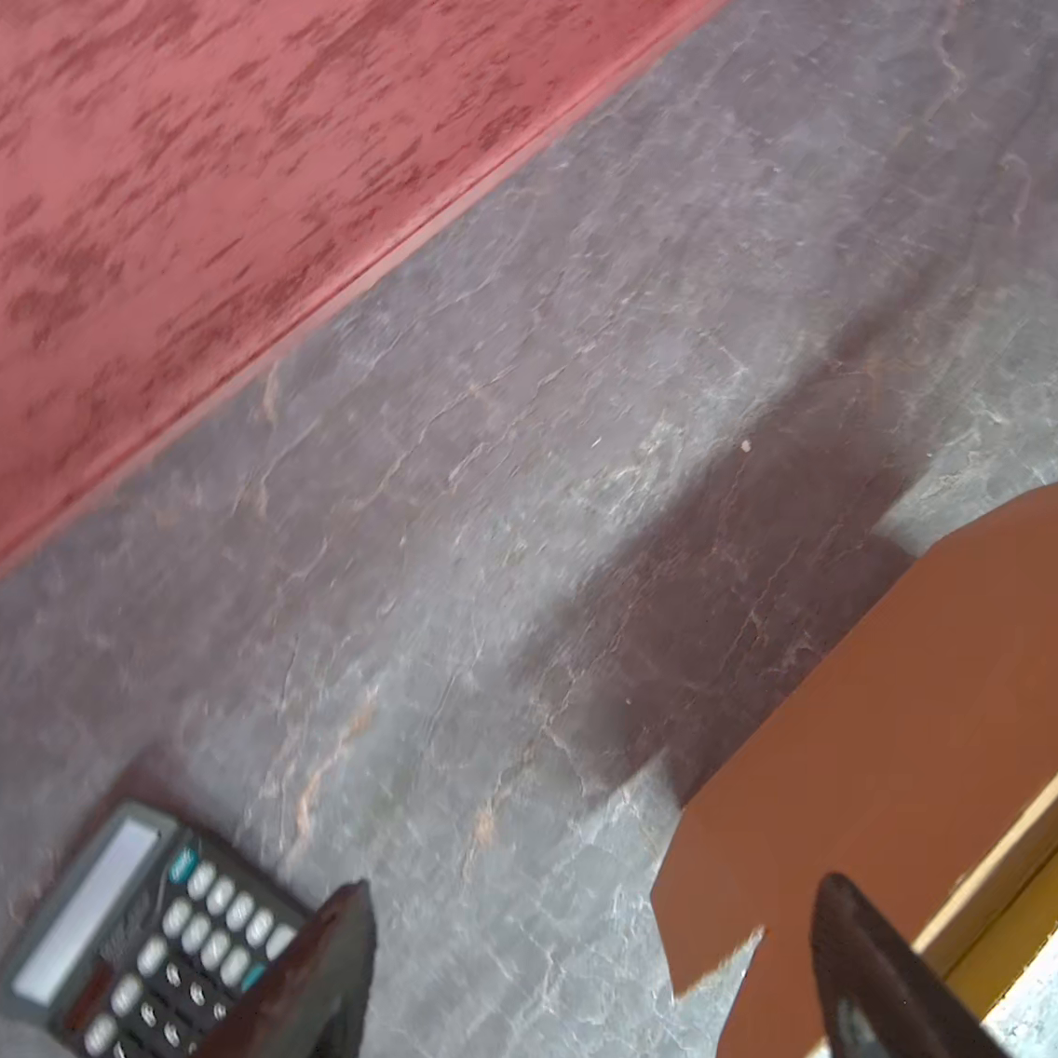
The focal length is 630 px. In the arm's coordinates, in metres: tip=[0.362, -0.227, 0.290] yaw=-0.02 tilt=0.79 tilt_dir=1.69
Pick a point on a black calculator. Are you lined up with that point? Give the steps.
Black calculator: pixel (160, 925)
Spot straight below the gripper: (655, 809)
Gap right in the image ≈ -0.277 m
Gap up in the image ≈ -0.056 m
Image right, in the arm's axes = (cos(yaw), sin(yaw)) = (cos(-0.02), sin(-0.02)) = (1.000, -0.020)
Image up, in the arm's axes = (-sin(yaw), cos(yaw)) = (0.020, 1.000)
Move = gap right × image right + gap up × image up = -0.277 × (1.000, -0.020) + (-0.056) × (0.020, 1.000) = (-0.278, -0.050) m
Target = tip + move = (0.362, -0.227) + (-0.278, -0.050) = (0.084, -0.277) m
Length of the move = √((-0.278)² + (-0.050)²) = 0.282 m
Lined up (within 0.02 m)? 0.282 ≥ 0.02, so no
